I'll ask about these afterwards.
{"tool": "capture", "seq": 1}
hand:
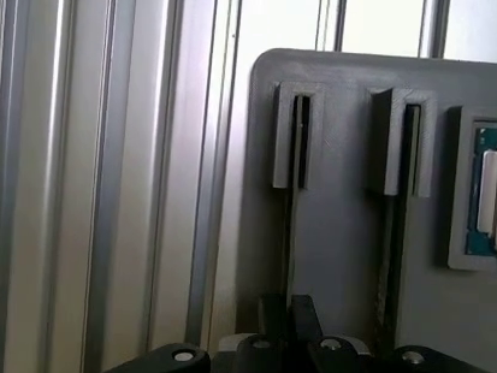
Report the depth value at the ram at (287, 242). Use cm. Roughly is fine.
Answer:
17
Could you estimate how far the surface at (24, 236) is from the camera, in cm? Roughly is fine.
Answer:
18
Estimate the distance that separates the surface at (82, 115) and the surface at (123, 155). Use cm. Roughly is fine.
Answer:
2
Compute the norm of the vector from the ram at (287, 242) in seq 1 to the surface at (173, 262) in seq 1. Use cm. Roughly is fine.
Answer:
4
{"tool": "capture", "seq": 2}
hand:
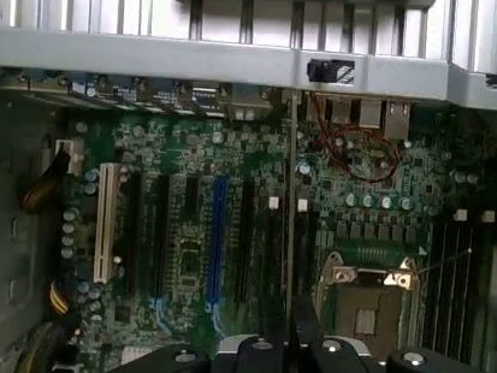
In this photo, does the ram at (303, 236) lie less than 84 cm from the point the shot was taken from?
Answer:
Yes
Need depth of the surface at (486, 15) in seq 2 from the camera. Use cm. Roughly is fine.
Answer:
37
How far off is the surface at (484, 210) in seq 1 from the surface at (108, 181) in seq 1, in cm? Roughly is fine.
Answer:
14
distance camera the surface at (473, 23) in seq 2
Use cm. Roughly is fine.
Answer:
37
